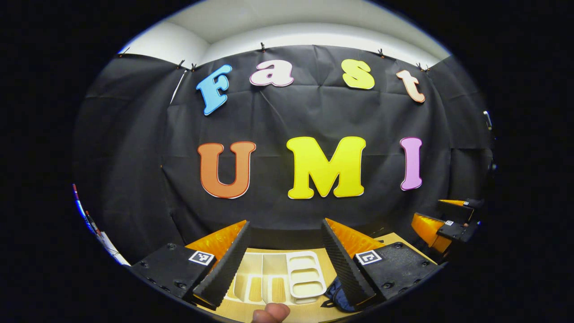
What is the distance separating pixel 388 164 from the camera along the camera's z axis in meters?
0.531

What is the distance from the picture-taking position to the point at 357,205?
0.569 meters

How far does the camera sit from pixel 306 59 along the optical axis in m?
0.559

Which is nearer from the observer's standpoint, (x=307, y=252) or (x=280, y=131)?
(x=307, y=252)

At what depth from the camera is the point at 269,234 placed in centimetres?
57.4

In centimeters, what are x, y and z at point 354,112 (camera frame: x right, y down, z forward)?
(30.9, -26.2, 55.3)

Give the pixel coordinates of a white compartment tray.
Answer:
[278,276]

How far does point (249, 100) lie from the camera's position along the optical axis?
0.571 meters

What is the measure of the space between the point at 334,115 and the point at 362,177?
33.1 cm

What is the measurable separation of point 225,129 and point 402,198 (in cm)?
90.4

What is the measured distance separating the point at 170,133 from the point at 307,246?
0.925 m

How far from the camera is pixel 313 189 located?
563 millimetres

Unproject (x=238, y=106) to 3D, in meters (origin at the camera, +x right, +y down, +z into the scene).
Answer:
(-0.217, -0.289, 0.571)

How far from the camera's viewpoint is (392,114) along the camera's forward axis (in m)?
0.523

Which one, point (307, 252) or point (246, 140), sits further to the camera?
point (246, 140)

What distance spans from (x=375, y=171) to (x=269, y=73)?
73.0cm

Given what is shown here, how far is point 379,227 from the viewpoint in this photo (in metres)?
0.540

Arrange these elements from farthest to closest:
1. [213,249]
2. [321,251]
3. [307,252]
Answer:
[321,251], [307,252], [213,249]
